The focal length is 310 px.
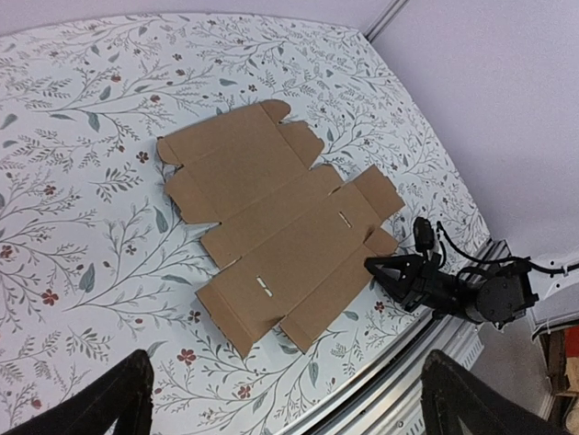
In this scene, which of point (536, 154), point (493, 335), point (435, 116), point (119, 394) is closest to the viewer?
point (119, 394)

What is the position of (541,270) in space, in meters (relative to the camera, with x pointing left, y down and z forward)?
(-0.360, 0.078, 0.344)

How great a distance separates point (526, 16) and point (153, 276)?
92.9 centimetres

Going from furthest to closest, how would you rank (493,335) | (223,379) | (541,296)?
(493,335) → (541,296) → (223,379)

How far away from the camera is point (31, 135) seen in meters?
0.302

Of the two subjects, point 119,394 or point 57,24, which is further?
point 57,24

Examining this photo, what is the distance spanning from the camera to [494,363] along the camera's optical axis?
534 millimetres

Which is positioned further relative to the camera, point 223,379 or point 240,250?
point 240,250

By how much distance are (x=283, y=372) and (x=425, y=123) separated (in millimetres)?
701

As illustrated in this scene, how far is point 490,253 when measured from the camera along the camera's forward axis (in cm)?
68.4

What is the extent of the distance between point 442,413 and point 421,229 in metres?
0.427

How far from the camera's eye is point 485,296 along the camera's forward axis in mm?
332

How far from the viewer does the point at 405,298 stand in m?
0.418

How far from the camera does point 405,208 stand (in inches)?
22.41

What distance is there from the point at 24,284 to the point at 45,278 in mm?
27

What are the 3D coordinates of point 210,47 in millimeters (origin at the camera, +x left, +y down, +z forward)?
(144, -311, 505)

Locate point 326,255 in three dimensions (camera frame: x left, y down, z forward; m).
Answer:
(-0.052, 0.053, 0.437)

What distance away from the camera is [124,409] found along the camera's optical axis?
0.075m

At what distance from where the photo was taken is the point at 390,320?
45.1cm

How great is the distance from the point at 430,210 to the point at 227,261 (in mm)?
444

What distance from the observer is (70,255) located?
0.286 meters

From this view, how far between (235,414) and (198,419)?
43 millimetres

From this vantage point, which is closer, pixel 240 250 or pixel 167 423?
pixel 167 423
